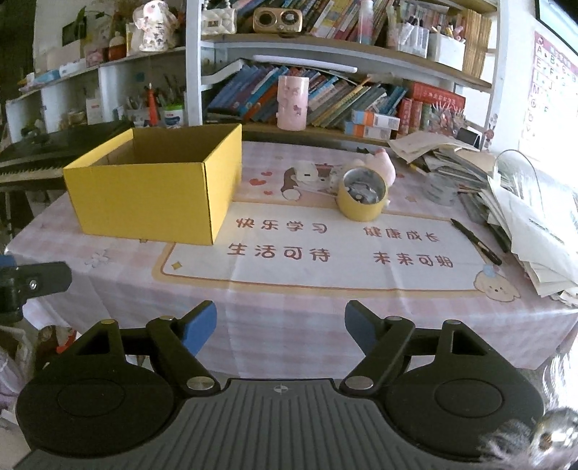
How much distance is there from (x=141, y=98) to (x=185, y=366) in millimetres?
1126

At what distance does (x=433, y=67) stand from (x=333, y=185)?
21.72 inches

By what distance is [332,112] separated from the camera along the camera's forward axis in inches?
30.30

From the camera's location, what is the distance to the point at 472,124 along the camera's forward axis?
707mm

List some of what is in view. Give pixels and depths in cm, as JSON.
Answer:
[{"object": "black pen", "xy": [475, 240], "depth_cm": 40.3}, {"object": "bookshelf", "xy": [343, 94], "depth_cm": 74.0}, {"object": "box", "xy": [152, 192], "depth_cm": 31.2}, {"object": "pink checked tablecloth", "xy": [289, 324], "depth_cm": 29.4}]

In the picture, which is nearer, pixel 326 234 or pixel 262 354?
pixel 262 354

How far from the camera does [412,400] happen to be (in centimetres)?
4.7

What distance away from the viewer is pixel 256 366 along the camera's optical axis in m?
0.354

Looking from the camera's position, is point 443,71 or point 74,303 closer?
point 74,303

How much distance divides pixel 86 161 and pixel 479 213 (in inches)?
30.14

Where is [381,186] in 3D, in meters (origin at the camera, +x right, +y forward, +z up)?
(0.172, 0.429, 0.092)

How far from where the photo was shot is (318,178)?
0.549 m

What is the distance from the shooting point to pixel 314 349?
0.315 meters

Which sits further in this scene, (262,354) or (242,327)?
(262,354)

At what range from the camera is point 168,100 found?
86.6 centimetres

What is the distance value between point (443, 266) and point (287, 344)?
0.256 m

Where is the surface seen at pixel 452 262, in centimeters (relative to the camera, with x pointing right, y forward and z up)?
(26.9, 35.9, -3.4)

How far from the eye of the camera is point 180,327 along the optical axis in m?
0.094
